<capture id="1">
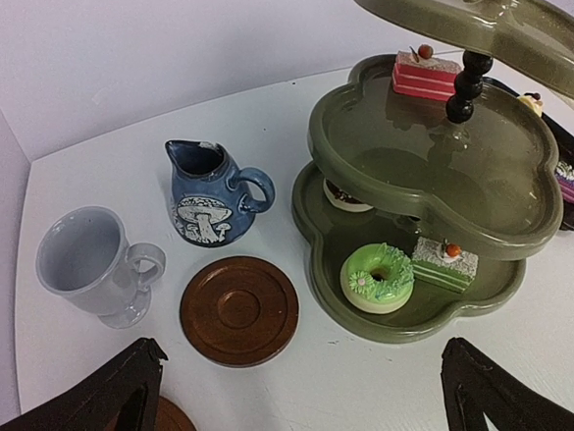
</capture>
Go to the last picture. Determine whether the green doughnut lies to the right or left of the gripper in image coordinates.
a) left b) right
b
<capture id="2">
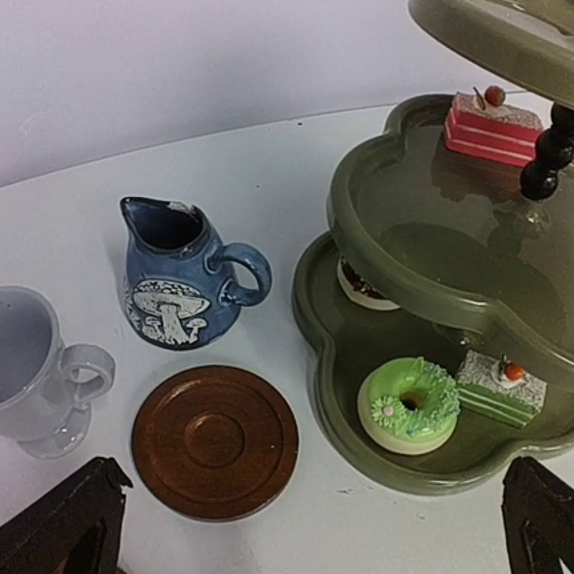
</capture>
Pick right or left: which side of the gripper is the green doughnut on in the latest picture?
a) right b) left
a
